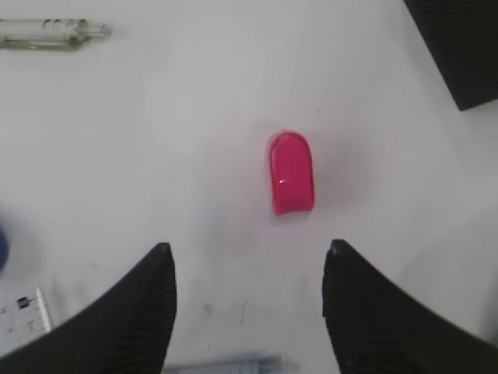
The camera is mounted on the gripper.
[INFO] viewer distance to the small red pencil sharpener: 0.17m
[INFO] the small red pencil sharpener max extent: 0.04m
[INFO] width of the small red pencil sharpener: 0.02m
